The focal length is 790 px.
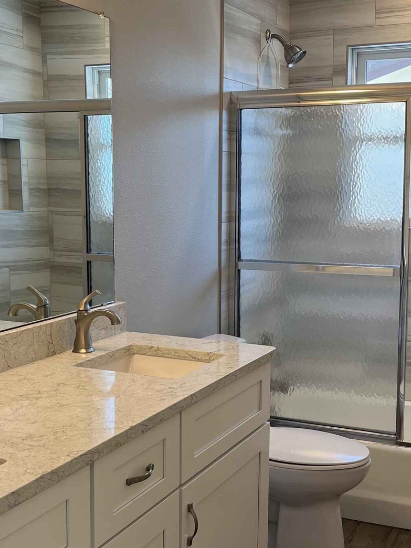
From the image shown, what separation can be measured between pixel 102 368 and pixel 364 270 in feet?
4.41

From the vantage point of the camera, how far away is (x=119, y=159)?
2587mm

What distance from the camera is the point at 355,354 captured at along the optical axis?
3.28 m

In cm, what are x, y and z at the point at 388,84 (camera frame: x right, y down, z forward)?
(71, -73, 306)

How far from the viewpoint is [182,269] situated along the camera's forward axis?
3070 mm

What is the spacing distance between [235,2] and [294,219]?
3.13ft

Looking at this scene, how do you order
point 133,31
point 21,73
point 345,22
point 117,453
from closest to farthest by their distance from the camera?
point 117,453 < point 21,73 < point 133,31 < point 345,22

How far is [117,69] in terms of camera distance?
2.56 metres

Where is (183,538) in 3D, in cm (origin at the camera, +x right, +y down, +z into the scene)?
(-5, 63, 188)

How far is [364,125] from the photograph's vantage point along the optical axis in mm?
3155

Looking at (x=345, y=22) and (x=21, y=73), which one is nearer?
(x=21, y=73)

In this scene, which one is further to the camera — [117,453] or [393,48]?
[393,48]

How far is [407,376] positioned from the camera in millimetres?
3979

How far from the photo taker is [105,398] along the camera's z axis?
5.95 feet

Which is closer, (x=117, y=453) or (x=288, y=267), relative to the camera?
(x=117, y=453)

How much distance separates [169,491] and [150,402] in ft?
0.71

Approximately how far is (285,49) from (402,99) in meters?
0.74

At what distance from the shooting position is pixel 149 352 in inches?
93.4

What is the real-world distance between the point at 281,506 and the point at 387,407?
72 cm

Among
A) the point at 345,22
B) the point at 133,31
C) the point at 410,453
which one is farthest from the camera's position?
the point at 345,22

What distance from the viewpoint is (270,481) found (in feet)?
8.88

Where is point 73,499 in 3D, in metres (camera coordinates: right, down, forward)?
(-0.24, 0.41, 1.44)

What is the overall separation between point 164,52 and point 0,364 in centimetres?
136
